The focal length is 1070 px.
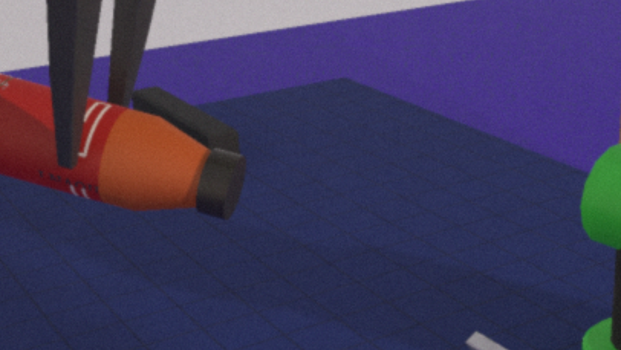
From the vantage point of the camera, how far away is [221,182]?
471 mm

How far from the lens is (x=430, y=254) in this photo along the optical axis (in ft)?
3.63

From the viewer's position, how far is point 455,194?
1.26 metres

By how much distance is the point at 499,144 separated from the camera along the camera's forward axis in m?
1.43

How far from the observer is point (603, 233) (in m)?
0.80

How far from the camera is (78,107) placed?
454mm

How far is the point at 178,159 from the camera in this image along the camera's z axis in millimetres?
474

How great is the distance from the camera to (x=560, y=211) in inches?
47.13
